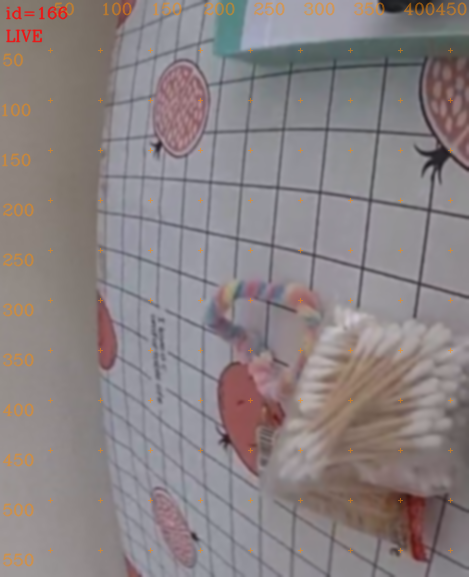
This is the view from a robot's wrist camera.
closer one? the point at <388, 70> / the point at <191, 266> the point at <388, 70>
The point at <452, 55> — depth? 16.6 centimetres
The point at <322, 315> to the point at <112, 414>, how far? 29.4 centimetres
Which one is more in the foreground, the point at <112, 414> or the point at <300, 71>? the point at <300, 71>
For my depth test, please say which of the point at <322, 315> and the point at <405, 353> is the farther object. the point at <322, 315>
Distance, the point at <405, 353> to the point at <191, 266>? 18.1 centimetres
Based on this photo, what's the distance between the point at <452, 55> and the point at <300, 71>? 8.8 centimetres
